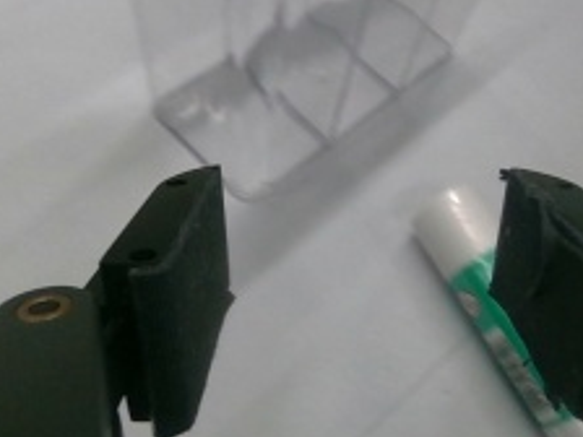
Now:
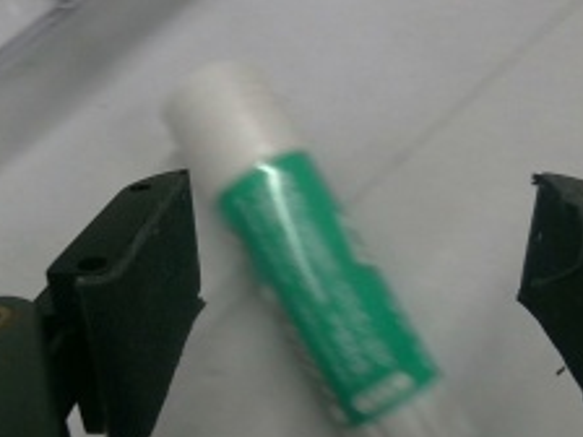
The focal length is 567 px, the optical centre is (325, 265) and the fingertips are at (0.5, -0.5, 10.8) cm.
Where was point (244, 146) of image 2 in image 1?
[467, 245]
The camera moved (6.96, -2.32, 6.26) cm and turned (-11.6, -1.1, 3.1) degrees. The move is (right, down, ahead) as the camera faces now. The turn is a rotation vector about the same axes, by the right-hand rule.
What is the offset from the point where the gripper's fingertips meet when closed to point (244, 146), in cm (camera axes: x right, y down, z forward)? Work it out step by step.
In image 1: (467, 245)
Lens distortion: small
Corrected for the turn = (467, 245) rotated by (11.6, 1.1, -3.1) degrees = (479, 119)
Shift in x = 479 − 244 = 235 px
Pixels from centre = 479 − 325 = 154 px
Depth = (focal length × move right − pixels from centre × move ahead) / shift = (567 × 6.96 − 154 × 6.26) / 235 = (3946.32 − 964.04) / 235 = 2982.28 / 235 = 12.7 cm
Right of the camera = (x − centre x) × depth / focal length = (244 − 325) × 12.7 / 567 = -1.8 cm
Down from the camera = (y − centre y) × depth / focal length = (146 − 265) × 12.7 / 567 = -2.7 cm
From the fingertips = (right, down, depth) − fingertips = (-1.8, -2.7, 12.7) − (0.5, -0.5, 10.8) = (-2.3, -2.2, 1.9) cm
Between the fingers? no
